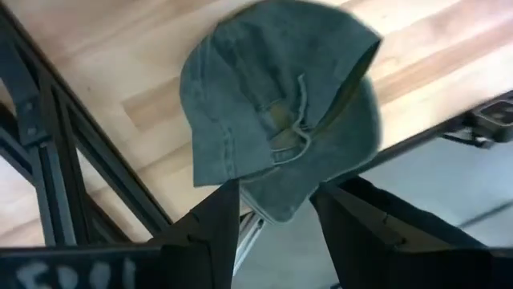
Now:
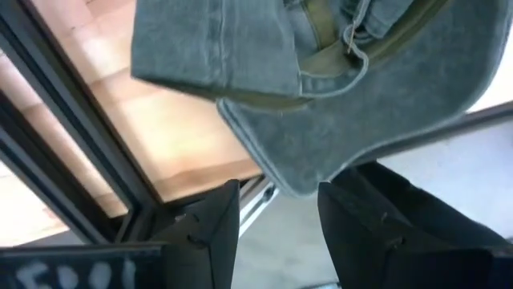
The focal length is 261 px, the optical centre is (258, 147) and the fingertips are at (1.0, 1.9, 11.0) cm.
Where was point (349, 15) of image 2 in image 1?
[295, 111]
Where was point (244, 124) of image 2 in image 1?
[245, 192]
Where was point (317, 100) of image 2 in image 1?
[284, 163]
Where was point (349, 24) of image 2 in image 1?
[295, 120]
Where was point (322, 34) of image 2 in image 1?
[281, 123]
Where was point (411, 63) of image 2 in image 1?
[337, 133]
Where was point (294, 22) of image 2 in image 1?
[264, 119]
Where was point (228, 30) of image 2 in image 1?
[233, 150]
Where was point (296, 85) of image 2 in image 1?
[270, 161]
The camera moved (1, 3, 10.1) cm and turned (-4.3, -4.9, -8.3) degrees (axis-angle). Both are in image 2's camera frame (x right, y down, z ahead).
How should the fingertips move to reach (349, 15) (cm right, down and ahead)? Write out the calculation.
Match in image 1: (295, 111)
Lens distortion: small
Corrected for the turn = (295, 111) rotated by (4.3, 4.9, 8.3) degrees = (325, 98)
Shift in y = 98 - 15 = 83 px
Pixels from centre = 98 - 147 = -49 px
Depth = (focal length × move down - pixels from centre × move ahead) / shift = (261 × 3 - (-49) × 10.1) / 83 = (783 - (-494.9)) / 83 = 1277.9 / 83 = 15.4 cm
Right of the camera = (x - centre x) × depth / focal length = (349 - 258) × 15.4 / 261 = 5.4 cm
Down from the camera = (y - centre y) × depth / focal length = (15 - 147) × 15.4 / 261 = -7.8 cm
From the fingertips = (right, down, depth) - fingertips = (5.4, -7.8, 15.4) - (1.0, 1.9, 11.0) = (4.4, -9.7, 4.4) cm
Would closing now pinch that exact spot? no
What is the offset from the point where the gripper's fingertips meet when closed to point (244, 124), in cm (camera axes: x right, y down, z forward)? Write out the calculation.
Match in image 1: (245, 192)
Lens distortion: small
Corrected for the turn = (245, 192) rotated by (4.3, 4.9, 8.3) degrees = (262, 171)
Shift in y = 171 - 124 = 47 px
Pixels from centre = 171 - 147 = 24 px
Depth = (focal length × move down - pixels from centre × move ahead) / shift = (261 × 3 - 24 × 10.1) / 47 = (783 - 242.4) / 47 = 540.6 / 47 = 11.5 cm
Right of the camera = (x - centre x) × depth / focal length = (244 - 258) × 11.5 / 261 = -0.6 cm
Down from the camera = (y - centre y) × depth / focal length = (124 - 147) × 11.5 / 261 = -1.0 cm
From the fingertips = (right, down, depth) - fingertips = (-0.6, -1.0, 11.5) - (1.0, 1.9, 11.0) = (-1.6, -2.9, 0.5) cm
Would closing now pinch that exact spot? no
